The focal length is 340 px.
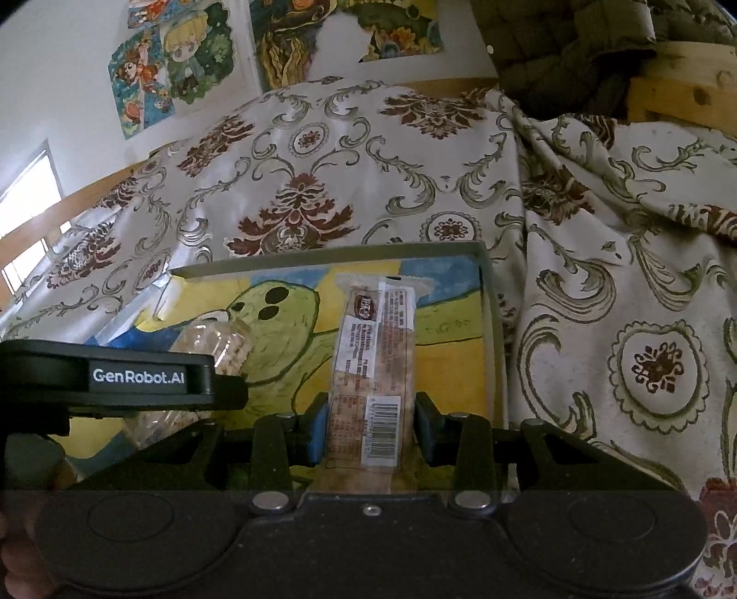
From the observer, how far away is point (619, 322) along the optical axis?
0.17 meters

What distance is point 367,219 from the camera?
0.40m

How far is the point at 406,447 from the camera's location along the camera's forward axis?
0.395ft

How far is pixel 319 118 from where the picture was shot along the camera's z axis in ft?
1.65

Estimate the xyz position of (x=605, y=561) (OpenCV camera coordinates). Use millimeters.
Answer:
(36, 38, 34)

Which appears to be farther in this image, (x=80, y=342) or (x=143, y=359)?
(x=80, y=342)

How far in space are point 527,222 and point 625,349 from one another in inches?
6.59

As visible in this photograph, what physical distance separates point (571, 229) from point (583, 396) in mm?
174

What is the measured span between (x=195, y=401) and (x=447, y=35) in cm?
105.7

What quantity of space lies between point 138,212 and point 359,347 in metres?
0.56

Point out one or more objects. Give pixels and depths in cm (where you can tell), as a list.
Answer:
- long wrapped snack bar (376,350): 14.4 cm
- wooden bed rail (682,88)
- floral satin bedspread (645,277): 18.4 cm

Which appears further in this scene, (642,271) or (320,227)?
(320,227)

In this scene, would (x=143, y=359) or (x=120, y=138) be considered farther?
(x=120, y=138)

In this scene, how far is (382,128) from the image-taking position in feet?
1.53

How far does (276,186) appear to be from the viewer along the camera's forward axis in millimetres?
454

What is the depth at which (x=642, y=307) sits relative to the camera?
173 millimetres

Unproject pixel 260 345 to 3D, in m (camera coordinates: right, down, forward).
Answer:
(-0.089, 0.022, 0.260)

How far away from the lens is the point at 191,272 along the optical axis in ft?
1.17
